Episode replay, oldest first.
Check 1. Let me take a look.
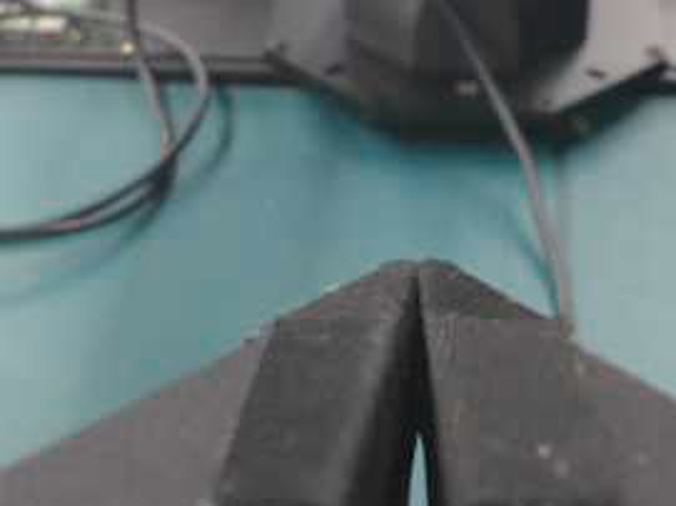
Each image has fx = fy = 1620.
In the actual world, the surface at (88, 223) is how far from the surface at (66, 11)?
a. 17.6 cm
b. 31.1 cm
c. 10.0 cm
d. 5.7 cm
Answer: a
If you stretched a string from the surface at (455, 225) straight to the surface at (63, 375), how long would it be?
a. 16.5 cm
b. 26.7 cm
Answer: a
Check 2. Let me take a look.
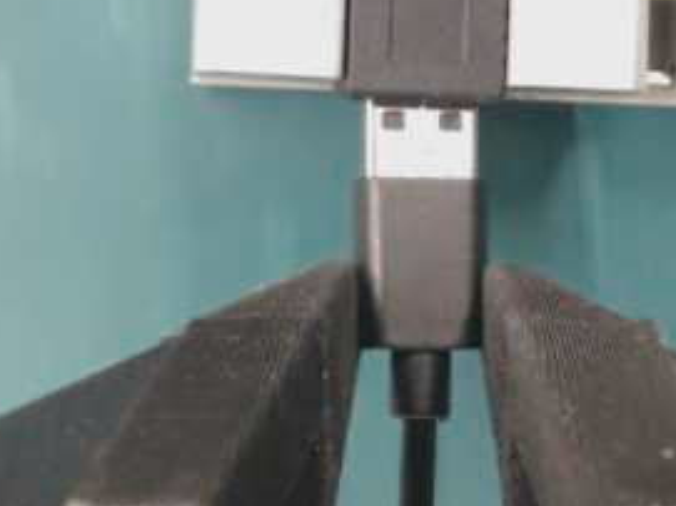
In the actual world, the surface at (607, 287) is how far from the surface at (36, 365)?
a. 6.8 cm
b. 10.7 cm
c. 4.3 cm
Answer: a
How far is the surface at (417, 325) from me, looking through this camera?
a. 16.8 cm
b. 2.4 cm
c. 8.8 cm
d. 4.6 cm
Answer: a
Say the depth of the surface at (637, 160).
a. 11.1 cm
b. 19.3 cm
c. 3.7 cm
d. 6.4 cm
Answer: b
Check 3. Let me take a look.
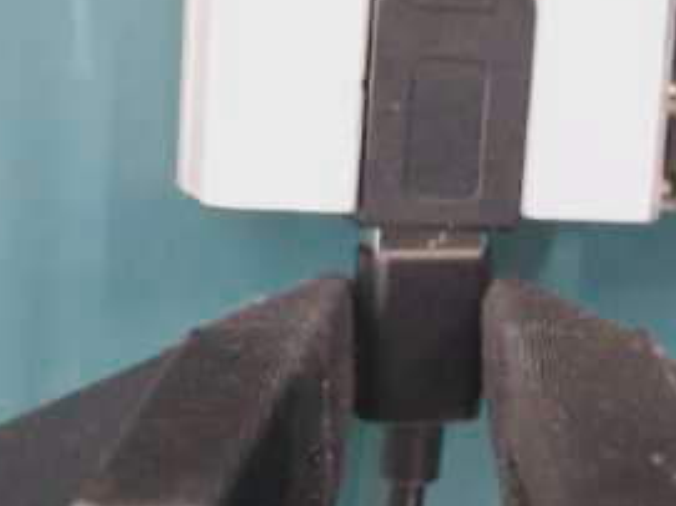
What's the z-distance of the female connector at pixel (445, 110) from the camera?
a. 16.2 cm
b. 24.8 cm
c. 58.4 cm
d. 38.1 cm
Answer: a
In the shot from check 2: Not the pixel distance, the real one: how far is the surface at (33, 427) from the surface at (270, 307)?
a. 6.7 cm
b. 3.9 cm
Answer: b
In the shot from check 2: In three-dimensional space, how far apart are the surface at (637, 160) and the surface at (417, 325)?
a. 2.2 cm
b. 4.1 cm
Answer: b
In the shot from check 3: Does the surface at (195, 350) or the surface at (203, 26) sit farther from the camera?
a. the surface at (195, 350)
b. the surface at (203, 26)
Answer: b
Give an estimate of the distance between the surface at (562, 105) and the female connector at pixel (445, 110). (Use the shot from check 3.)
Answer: 1.2 cm
